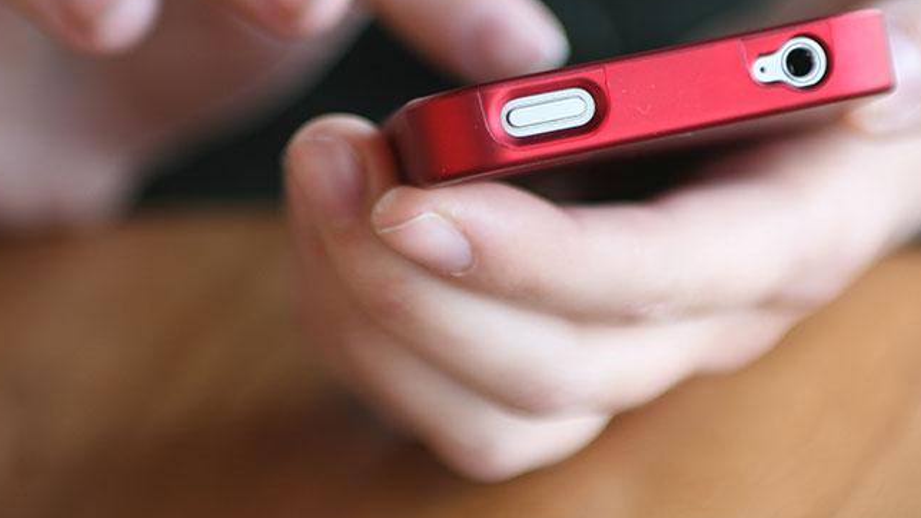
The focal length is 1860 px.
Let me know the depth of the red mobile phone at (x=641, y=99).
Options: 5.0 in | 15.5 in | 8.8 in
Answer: 8.8 in
